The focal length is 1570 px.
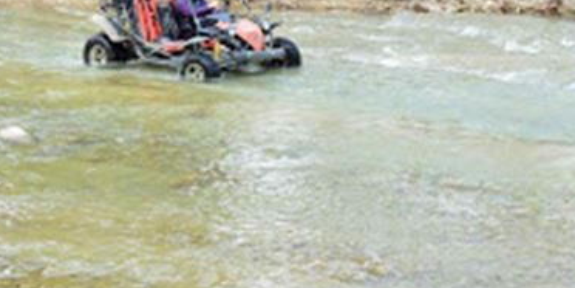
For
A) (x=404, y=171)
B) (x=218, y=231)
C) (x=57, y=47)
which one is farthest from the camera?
(x=57, y=47)

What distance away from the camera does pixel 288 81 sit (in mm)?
17275

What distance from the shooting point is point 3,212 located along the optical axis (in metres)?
11.4

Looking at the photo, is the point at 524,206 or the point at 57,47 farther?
the point at 57,47

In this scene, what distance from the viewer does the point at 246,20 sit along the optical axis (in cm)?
1780

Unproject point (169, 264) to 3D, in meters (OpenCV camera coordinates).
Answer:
(-0.74, 0.75, 10.00)

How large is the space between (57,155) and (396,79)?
5.27 metres

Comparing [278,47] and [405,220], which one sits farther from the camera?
[278,47]

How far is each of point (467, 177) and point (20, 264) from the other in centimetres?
415

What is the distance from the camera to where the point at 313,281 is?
9.62 m

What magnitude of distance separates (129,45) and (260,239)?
7734 mm

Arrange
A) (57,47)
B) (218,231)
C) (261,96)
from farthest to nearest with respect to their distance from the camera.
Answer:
(57,47)
(261,96)
(218,231)

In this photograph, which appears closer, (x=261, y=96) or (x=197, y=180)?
(x=197, y=180)

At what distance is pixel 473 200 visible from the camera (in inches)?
466

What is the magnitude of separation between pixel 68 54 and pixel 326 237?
9.19m

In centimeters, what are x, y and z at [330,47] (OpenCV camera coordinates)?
(53, -121, 1979)

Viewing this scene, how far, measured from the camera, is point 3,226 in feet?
36.0

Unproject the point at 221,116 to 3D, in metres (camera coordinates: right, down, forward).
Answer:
(-0.63, -0.26, 15.29)

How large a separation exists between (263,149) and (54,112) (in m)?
2.72

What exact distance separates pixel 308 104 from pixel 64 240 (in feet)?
18.8

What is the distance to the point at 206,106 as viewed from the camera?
15.8 m

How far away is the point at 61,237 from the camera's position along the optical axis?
10663 mm

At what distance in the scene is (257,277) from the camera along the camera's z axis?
969 cm
